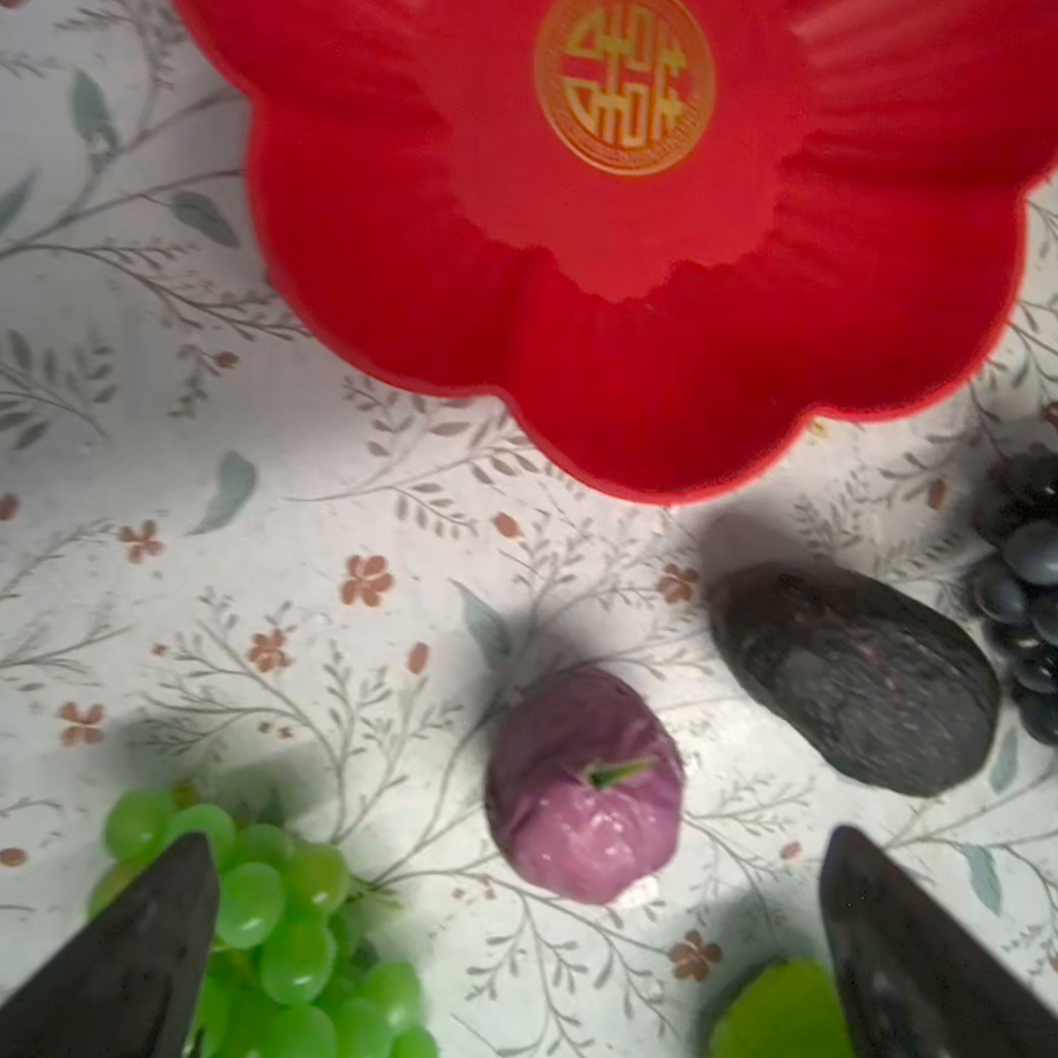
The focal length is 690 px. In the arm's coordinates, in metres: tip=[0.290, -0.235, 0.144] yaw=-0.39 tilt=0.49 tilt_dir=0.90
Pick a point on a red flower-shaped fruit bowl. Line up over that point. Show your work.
Red flower-shaped fruit bowl: pixel (382, 216)
Where the gripper would land: (448, 645)
Gap right in the image ≈ -0.019 m
Gap up in the image ≈ 0.121 m
Image right, in the arm's axes = (cos(yaw), sin(yaw)) = (cos(-0.39), sin(-0.39)) = (0.925, -0.380)
Image up, in the arm's axes = (-sin(yaw), cos(yaw)) = (0.380, 0.925)
Move = gap right * image right + gap up * image up = -0.019 * (0.925, -0.380) + 0.121 * (0.380, 0.925) = (0.028, 0.119) m
Target = tip + move = (0.290, -0.235) + (0.028, 0.119) = (0.318, -0.116) m
Length of the move = sqrt(0.028^2 + 0.119^2) = 0.122 m
Already lined up (within 0.02 m)? 0.122 >= 0.02, so no
